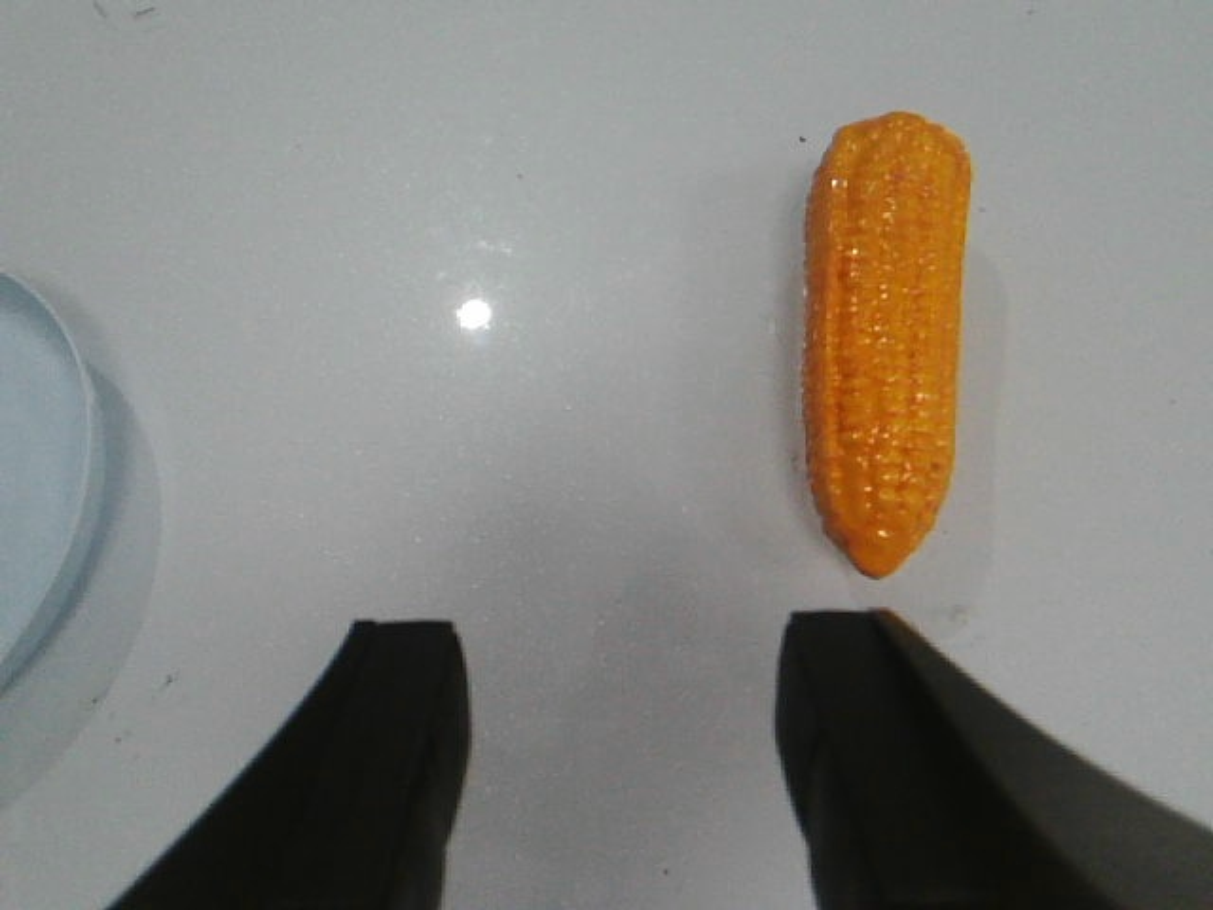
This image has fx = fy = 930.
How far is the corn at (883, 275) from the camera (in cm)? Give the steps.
Real size ~ 13.5 cm
Edges: (866, 573), (893, 113)
Size in the image = sqrt((893 - 866)**2 + (573 - 113)**2) = 461 px
Depth = focal length * real size / size in the image = 930 * 13.5 / 461 = 27.2 cm
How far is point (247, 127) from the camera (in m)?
0.365
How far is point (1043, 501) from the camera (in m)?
0.271
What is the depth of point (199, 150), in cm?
36.4
